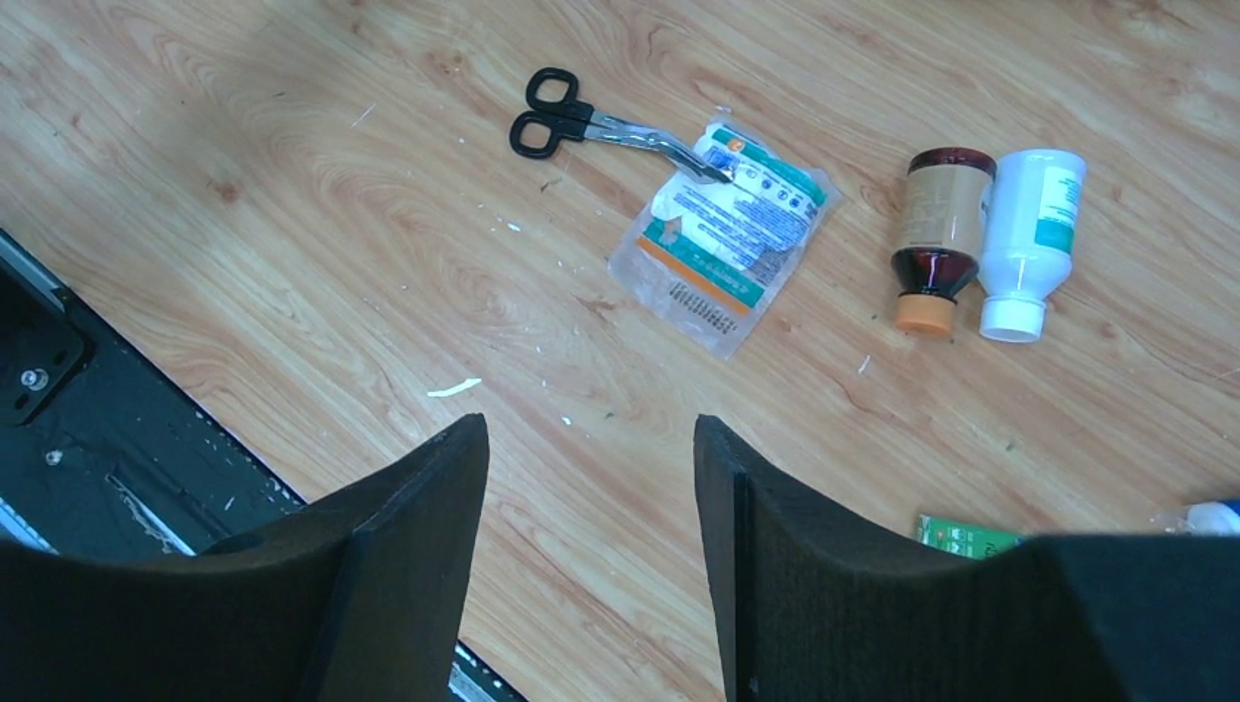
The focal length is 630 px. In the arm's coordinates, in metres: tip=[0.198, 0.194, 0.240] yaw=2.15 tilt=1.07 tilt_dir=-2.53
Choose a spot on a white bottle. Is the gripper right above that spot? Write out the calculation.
White bottle: pixel (1031, 234)
Where the gripper would land: (632, 458)
Offset right in the picture ≈ 0.212 m
Offset up in the picture ≈ 0.112 m
Picture right, in the arm's axes = (cos(yaw), sin(yaw)) = (cos(2.15), sin(2.15)) = (-0.547, 0.837)
Picture up, in the arm's axes = (-sin(yaw), cos(yaw)) = (-0.837, -0.547)
Move = offset right × picture right + offset up × picture up = 0.212 × (-0.547, 0.837) + 0.112 × (-0.837, -0.547) = (-0.210, 0.116) m
New position = tip + move = (0.198, 0.194) + (-0.210, 0.116) = (-0.012, 0.310) m
Distance to move = √((-0.210)² + 0.116²) = 0.240 m
Lined up (within 0.02 m)? 0.240 ≥ 0.02, so no
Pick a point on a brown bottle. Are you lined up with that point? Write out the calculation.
Brown bottle: pixel (939, 220)
Where the gripper would land: (632, 458)
Offset right in the picture ≈ 0.166 m
Offset up in the picture ≈ 0.123 m
Picture right, in the arm's axes = (cos(yaw), sin(yaw)) = (cos(2.15), sin(2.15)) = (-0.547, 0.837)
Picture up, in the arm's axes = (-sin(yaw), cos(yaw)) = (-0.837, -0.547)
Move = offset right × picture right + offset up × picture up = 0.166 × (-0.547, 0.837) + 0.123 × (-0.837, -0.547) = (-0.194, 0.072) m
New position = tip + move = (0.198, 0.194) + (-0.194, 0.072) = (0.004, 0.266) m
Distance to move = √((-0.194)² + 0.072²) = 0.207 m
Lined up (within 0.02 m)? 0.207 ≥ 0.02, so no
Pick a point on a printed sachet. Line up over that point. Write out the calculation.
Printed sachet: pixel (724, 227)
Where the gripper would land: (632, 458)
Offset right in the picture ≈ 0.057 m
Offset up in the picture ≈ 0.135 m
Picture right, in the arm's axes = (cos(yaw), sin(yaw)) = (cos(2.15), sin(2.15)) = (-0.547, 0.837)
Picture up, in the arm's axes = (-sin(yaw), cos(yaw)) = (-0.837, -0.547)
Move = offset right × picture right + offset up × picture up = 0.057 × (-0.547, 0.837) + 0.135 × (-0.837, -0.547) = (-0.144, -0.026) m
New position = tip + move = (0.198, 0.194) + (-0.144, -0.026) = (0.054, 0.168) m
Distance to move = √((-0.144)² + (-0.026)²) = 0.146 m
Lined up before moving (within 0.02 m)? 0.146 ≥ 0.02, so no
